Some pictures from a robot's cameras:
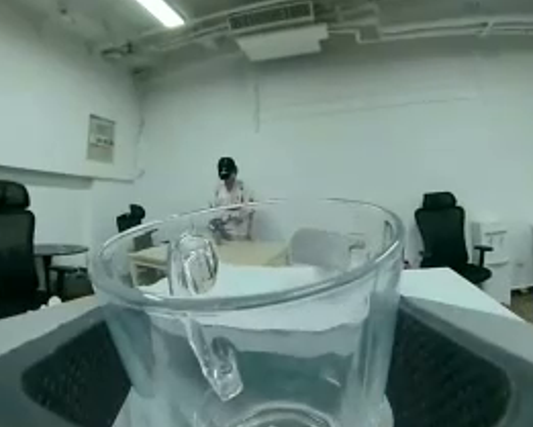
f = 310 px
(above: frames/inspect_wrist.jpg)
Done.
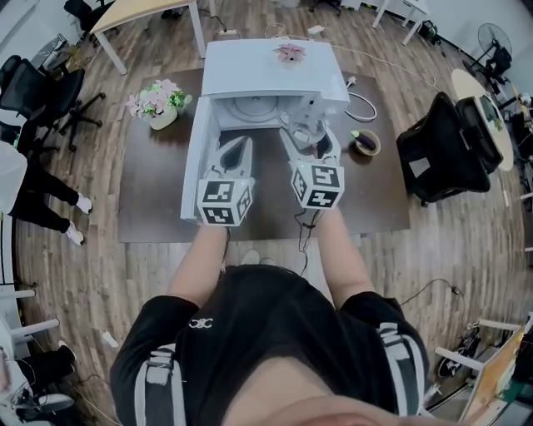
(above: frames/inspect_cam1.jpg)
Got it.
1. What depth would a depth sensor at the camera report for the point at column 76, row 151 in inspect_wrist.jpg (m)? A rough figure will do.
Around 3.4 m.
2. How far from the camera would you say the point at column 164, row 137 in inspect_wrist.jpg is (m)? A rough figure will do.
Around 4.3 m.
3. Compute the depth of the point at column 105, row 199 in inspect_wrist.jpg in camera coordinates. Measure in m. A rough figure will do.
Around 4.0 m.
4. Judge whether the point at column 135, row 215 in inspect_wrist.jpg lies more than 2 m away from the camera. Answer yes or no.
Yes.
